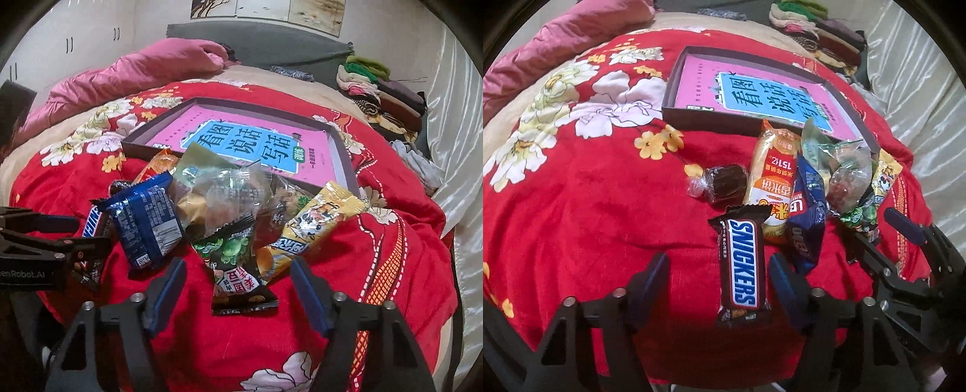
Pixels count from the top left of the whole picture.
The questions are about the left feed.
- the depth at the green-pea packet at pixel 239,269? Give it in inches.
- 4.5 in.
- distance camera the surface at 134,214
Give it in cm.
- 12.0 cm.
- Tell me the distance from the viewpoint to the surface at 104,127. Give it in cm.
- 29.1 cm.
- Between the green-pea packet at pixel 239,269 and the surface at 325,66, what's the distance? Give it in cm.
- 214.9 cm.
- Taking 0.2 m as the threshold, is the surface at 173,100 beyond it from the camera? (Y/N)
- Y.
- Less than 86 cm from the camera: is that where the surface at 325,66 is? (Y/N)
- N.
